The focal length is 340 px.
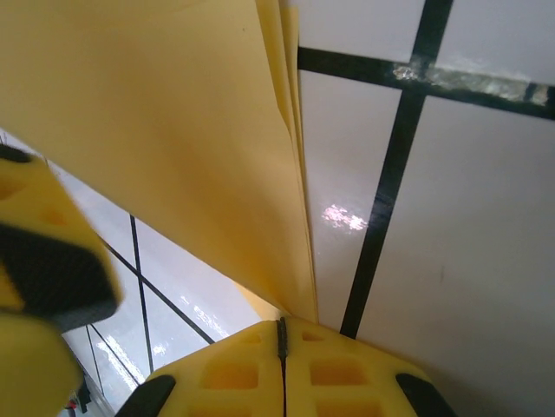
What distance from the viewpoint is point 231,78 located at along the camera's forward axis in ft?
0.24

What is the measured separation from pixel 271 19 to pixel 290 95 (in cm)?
1.4

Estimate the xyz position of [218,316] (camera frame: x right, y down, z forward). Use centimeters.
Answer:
(-2.0, 3.6, 11.8)

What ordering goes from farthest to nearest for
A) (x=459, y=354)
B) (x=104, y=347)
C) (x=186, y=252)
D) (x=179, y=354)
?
(x=104, y=347), (x=179, y=354), (x=186, y=252), (x=459, y=354)

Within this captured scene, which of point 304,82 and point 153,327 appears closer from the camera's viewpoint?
point 304,82

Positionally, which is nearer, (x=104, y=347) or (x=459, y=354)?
(x=459, y=354)

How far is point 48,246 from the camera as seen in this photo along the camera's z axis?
6.1 cm

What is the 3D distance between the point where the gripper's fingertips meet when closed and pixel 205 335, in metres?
0.05

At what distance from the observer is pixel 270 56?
0.07m

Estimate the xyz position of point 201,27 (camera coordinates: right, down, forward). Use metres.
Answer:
(-0.017, -0.041, 0.075)

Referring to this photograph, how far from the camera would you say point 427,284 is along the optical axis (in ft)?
0.20

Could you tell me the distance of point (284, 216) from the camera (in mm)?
79

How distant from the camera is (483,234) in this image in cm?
5.3

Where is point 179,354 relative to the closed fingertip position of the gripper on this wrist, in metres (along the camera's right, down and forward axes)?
(-0.046, 0.030, 0.060)

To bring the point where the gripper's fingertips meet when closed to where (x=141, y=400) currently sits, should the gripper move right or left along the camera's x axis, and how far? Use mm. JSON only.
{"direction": "left", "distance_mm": 25}

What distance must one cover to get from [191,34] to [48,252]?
5.5 cm

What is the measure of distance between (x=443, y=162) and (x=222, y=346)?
0.06 metres

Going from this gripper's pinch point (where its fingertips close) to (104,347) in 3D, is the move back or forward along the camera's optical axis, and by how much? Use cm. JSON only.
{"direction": "forward", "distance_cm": 15.6}

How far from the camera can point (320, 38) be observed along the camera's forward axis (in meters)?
0.06

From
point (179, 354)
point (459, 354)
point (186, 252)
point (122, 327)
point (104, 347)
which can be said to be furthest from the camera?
point (104, 347)

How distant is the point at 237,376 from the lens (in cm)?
7.1

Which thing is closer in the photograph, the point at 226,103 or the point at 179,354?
the point at 226,103

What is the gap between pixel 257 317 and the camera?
102 mm

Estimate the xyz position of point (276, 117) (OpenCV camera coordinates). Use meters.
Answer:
(0.000, -0.019, 0.071)

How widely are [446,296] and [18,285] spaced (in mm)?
78

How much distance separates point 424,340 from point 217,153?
62 mm
